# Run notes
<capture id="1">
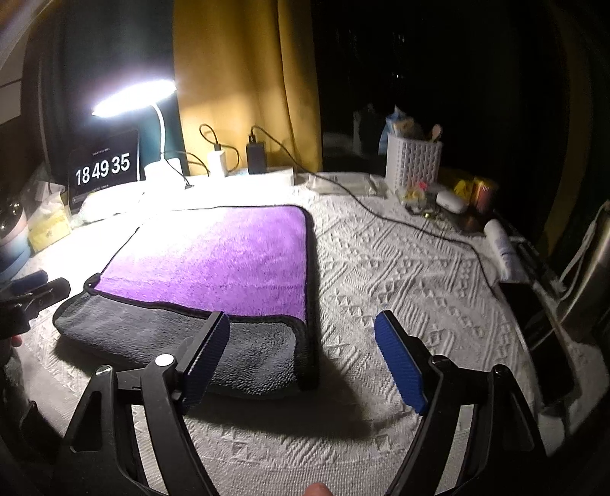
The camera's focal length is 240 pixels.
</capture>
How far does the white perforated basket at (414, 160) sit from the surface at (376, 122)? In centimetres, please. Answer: 14.1 centimeters.
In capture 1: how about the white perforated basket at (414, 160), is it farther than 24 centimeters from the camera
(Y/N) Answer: Y.
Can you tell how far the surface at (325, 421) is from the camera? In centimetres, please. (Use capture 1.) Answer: 12.6 centimeters.
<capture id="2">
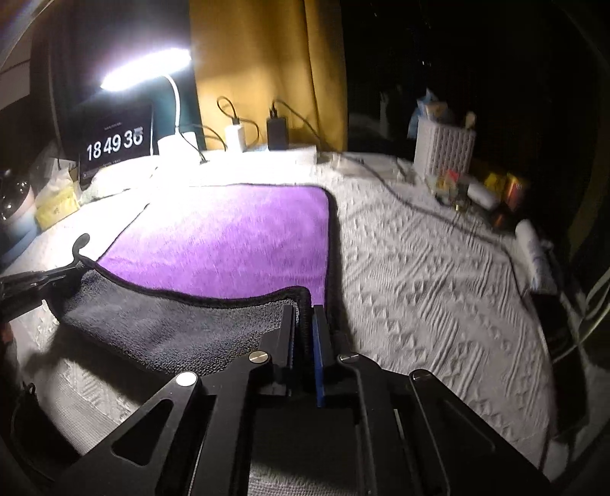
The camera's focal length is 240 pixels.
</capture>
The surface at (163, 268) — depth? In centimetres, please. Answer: 21.4 centimeters.
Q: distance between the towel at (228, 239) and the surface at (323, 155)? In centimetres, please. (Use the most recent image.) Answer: 30.3 centimeters.
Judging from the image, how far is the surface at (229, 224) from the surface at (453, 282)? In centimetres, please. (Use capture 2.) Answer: 25.5 centimeters.
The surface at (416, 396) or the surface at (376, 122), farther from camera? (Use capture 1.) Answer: The surface at (376, 122).
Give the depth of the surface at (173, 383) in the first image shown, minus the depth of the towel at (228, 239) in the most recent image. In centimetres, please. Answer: -18.9 centimeters.
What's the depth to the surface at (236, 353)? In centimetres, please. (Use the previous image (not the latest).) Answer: 15.6 centimeters.
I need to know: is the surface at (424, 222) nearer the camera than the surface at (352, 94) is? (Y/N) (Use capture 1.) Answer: Y.
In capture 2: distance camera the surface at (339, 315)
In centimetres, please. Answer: 17.9 centimeters.
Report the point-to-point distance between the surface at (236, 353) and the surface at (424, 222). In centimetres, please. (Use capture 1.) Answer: 32.8 centimeters.
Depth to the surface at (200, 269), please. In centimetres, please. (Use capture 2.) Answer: 21.4 centimeters.
